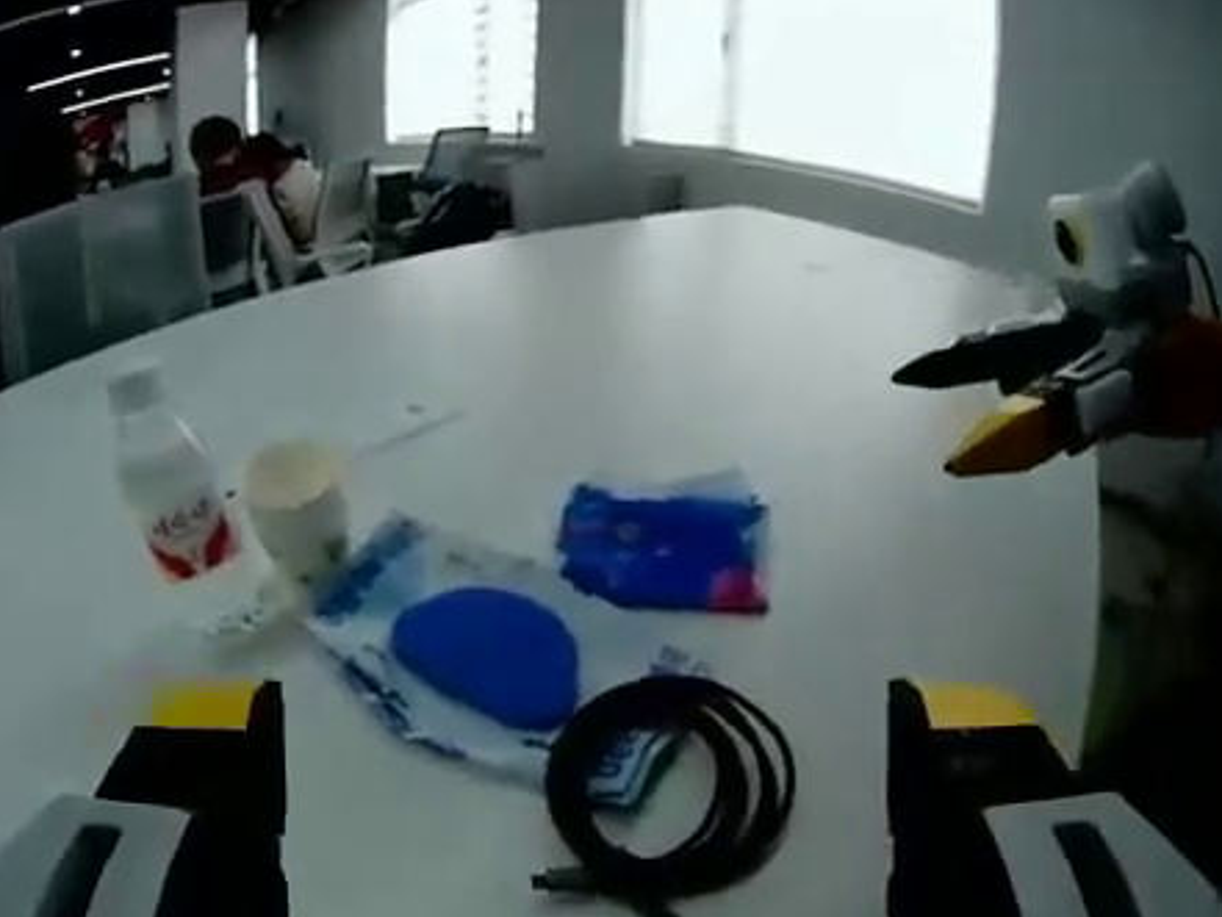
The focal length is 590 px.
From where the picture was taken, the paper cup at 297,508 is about 29.2cm away.
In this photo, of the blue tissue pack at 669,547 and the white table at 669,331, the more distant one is the white table.
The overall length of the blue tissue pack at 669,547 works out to 13.9cm.
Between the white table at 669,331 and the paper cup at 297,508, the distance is 52.7cm.
